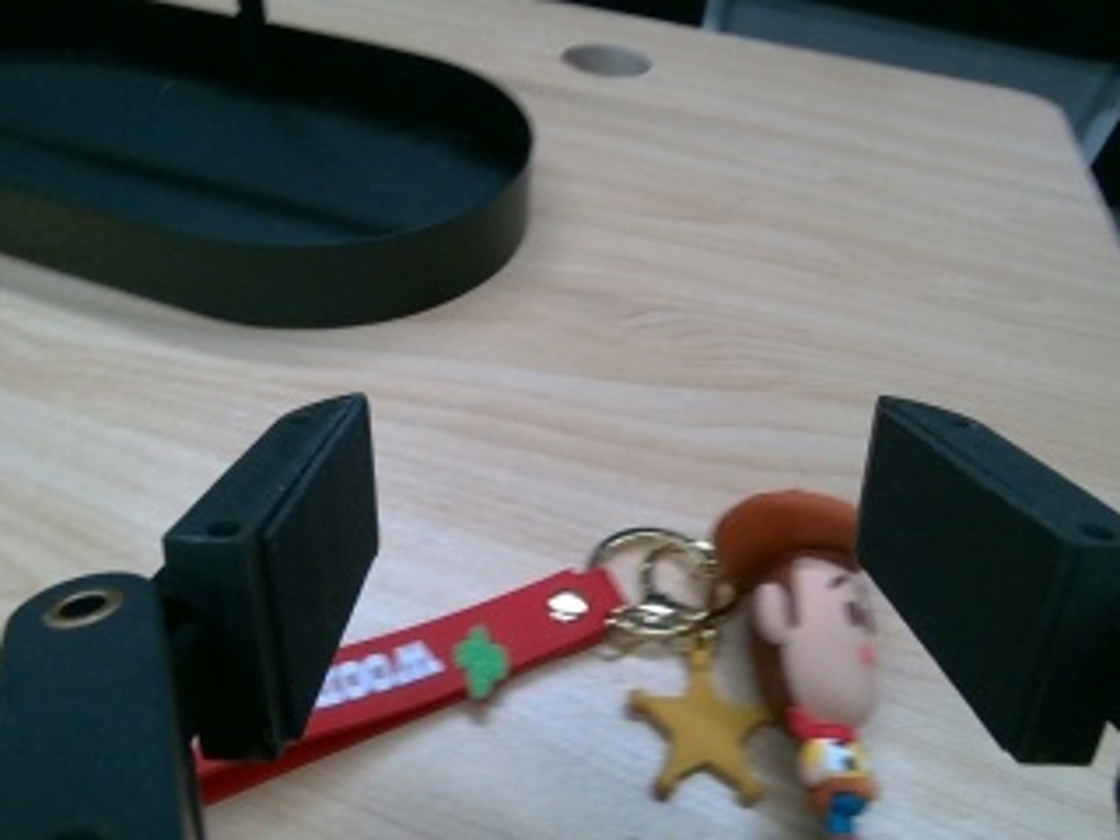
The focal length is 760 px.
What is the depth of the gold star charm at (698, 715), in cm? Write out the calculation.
True size ≈ 2.6 cm
Endpoints: (694, 771), (705, 642)
Size in pixels = √((705 - 694)² + (771 - 642)²) = 129 px
Distance from the camera = focal length × true size / size in pixels = 760 × 2.6 / 129 = 15.3 cm
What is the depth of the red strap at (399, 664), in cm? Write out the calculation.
True size ≈ 1.7 cm
Endpoints: (386, 633), (420, 714)
Size in pixels = √((420 - 386)² + (714 - 633)²) = 88 px
Distance from the camera = focal length × true size / size in pixels = 760 × 1.7 / 88 = 14.7 cm
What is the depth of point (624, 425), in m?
0.214
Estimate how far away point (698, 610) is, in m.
0.168
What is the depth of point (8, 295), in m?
0.233
